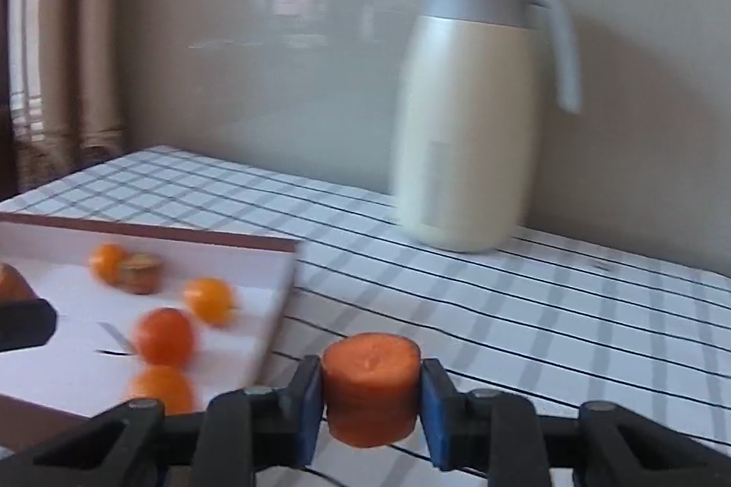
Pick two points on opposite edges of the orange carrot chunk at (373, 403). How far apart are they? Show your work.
Actual size ≈ 3.1 cm
Endpoints: (369, 332), (377, 446)
Size in pixels = √((377 - 369)² + (446 - 332)²) = 114 px
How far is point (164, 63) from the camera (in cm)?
75.4
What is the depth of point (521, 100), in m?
0.453
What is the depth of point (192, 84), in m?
0.743
